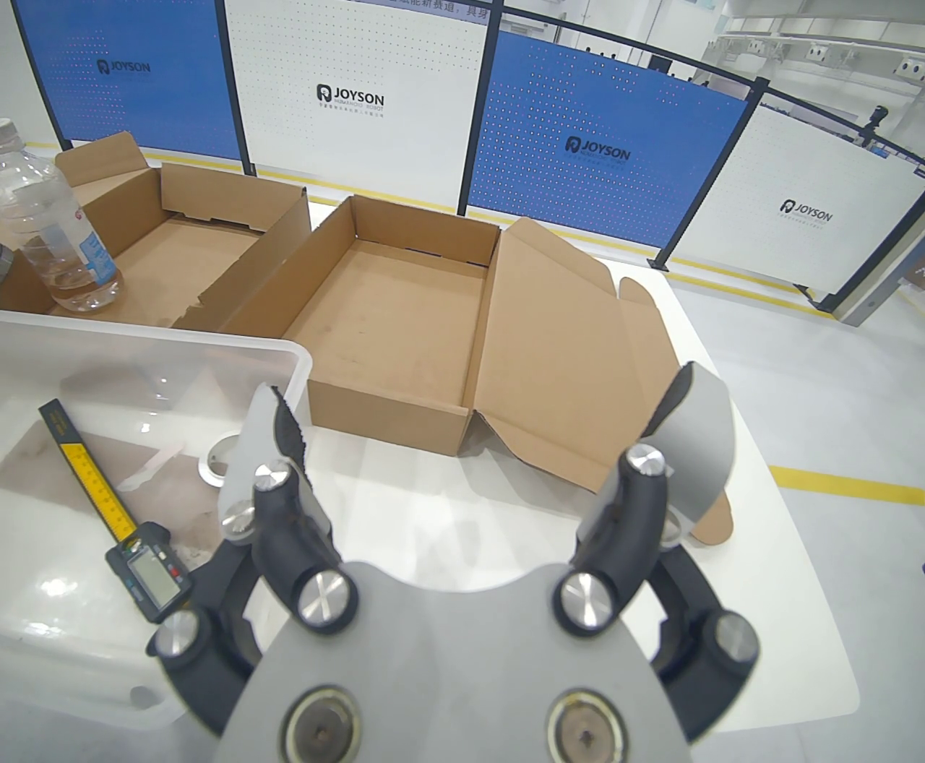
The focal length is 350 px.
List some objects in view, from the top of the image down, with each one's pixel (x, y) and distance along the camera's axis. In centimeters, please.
- white barrier panel: [341, 95]; 194.3 cm
- blue barrier panel: [583, 140]; 197.5 cm
- white barrier panel: [794, 201]; 198.0 cm
- cardboard box: [171, 231]; 45.2 cm
- cardboard box: [414, 324]; 40.8 cm
- white tape roll: [212, 467]; 26.0 cm

